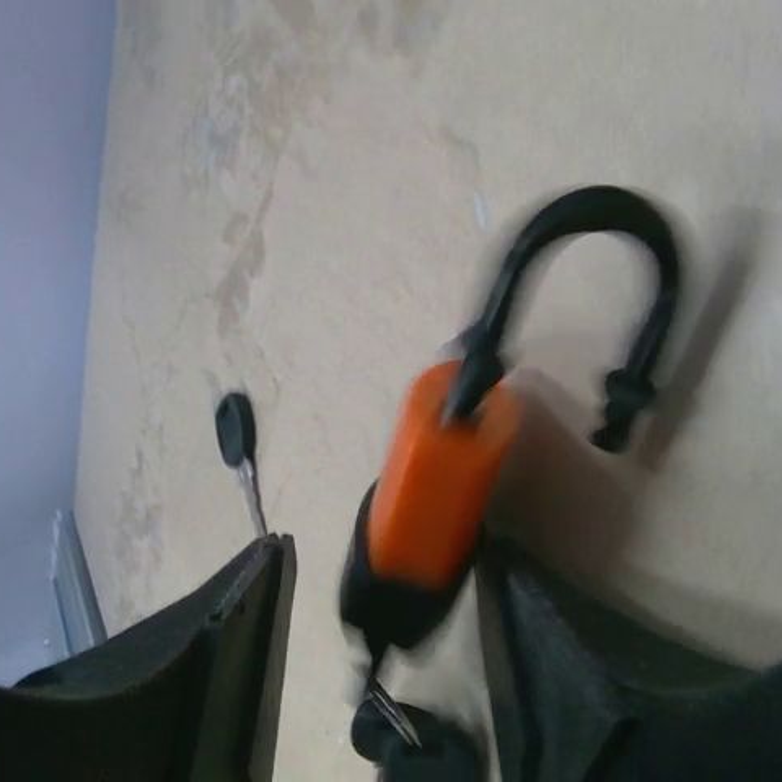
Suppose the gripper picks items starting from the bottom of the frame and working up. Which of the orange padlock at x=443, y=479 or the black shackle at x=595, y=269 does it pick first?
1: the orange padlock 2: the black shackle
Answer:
1
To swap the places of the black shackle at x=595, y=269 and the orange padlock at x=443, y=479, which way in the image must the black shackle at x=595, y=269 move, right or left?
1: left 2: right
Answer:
1
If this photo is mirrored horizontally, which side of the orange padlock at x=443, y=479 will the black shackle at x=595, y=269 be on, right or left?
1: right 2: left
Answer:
2
